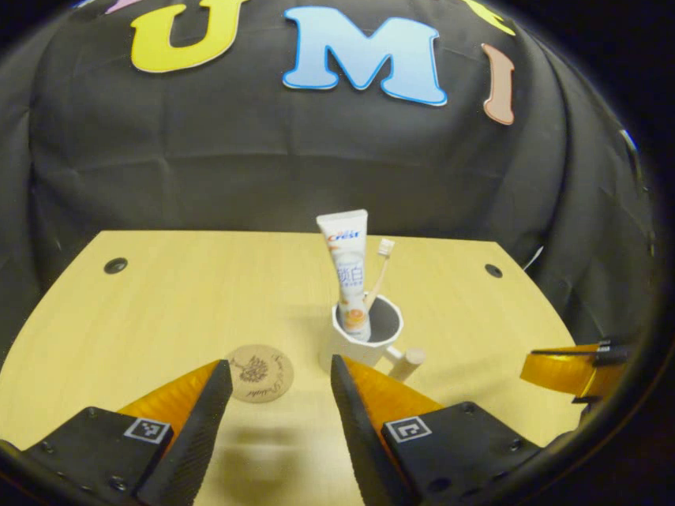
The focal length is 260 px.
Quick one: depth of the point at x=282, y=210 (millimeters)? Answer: 612
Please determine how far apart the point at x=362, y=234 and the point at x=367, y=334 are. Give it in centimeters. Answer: 10.8
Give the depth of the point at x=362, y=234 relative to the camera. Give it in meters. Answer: 0.200
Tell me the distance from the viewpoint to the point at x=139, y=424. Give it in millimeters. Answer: 47
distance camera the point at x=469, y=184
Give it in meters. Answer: 0.608
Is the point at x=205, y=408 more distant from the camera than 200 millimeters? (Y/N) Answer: N
